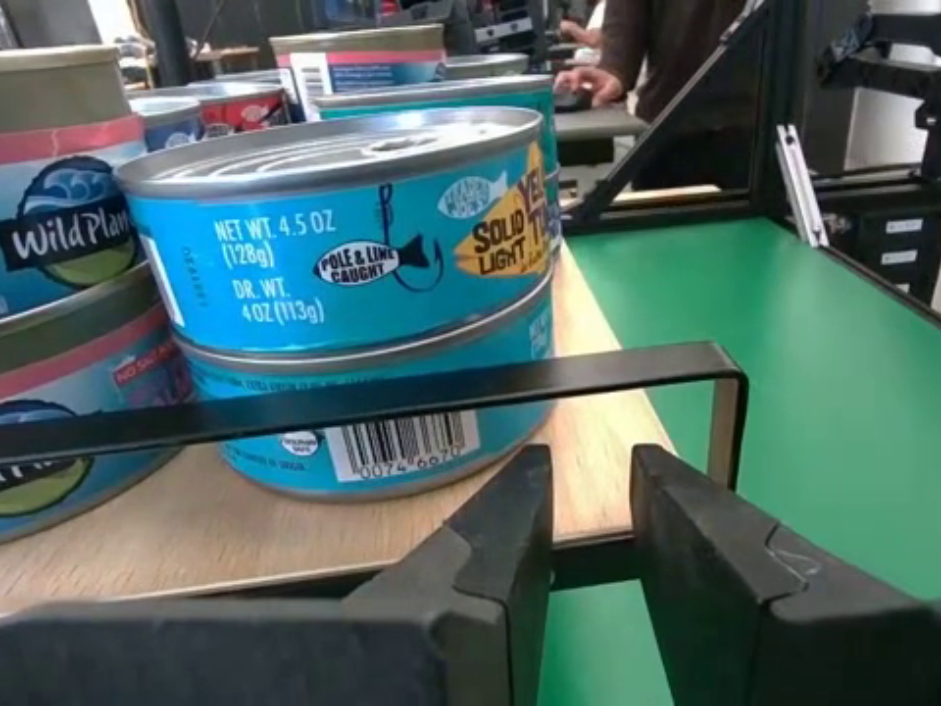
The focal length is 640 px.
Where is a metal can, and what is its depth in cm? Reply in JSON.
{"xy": [344, 234], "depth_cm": 10.7}
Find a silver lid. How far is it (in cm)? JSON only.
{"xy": [16, 59], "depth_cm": 11.2}
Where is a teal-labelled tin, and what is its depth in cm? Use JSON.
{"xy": [365, 461], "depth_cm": 12.4}
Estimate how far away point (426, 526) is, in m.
0.12
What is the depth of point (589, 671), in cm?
24.6
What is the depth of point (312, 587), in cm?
11.2
